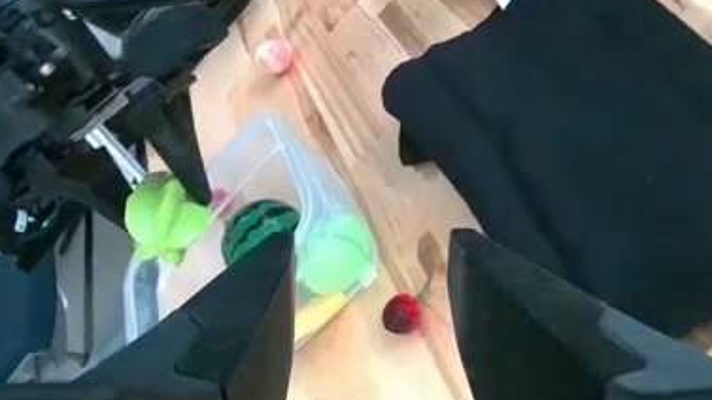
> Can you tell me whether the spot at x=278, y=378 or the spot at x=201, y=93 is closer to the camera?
The spot at x=278, y=378.
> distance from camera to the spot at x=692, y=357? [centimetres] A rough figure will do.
Maybe 7cm.
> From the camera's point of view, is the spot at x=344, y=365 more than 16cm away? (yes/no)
Yes.
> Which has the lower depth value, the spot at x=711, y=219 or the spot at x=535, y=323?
The spot at x=535, y=323 is the nearer one.
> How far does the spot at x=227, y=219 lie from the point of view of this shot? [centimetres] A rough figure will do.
Maybe 44cm.
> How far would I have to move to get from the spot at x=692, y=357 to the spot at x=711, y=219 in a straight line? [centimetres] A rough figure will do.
Roughly 23cm.
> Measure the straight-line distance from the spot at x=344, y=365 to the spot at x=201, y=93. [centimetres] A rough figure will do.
Close to 41cm.
